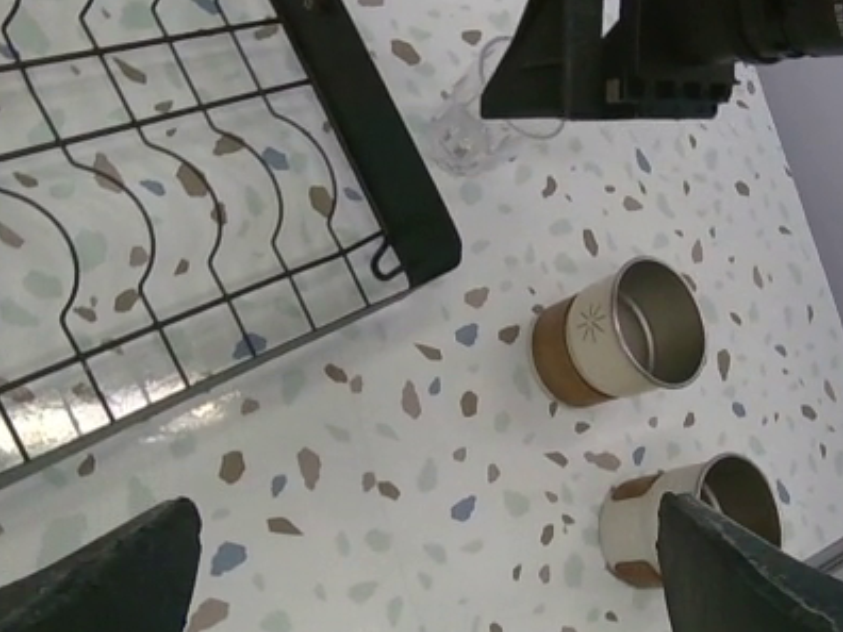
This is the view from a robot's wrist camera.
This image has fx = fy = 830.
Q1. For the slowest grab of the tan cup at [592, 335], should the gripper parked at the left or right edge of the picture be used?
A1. Left

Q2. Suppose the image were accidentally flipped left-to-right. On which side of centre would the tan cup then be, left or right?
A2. Left

